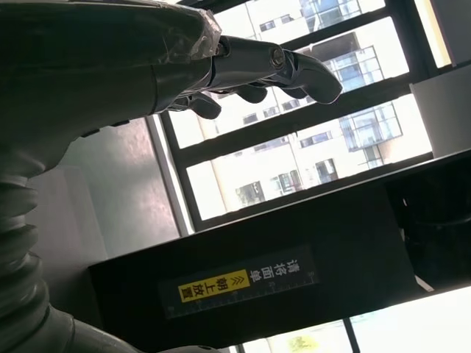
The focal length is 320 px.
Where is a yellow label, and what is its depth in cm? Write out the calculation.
Pixel: (229, 282)
Edge pixels: (179, 295), (248, 277)
Apparent size = sqrt((248 - 179)^2 + (295 - 277)^2) = 71 px
Physical size ≈ 8.3 cm
Distance from the camera = focal length * physical size / apparent size = 320 * 8.3 / 71 = 37.4 cm
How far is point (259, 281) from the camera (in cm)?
35.2
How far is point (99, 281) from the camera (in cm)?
38.1
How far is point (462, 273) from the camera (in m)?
0.31
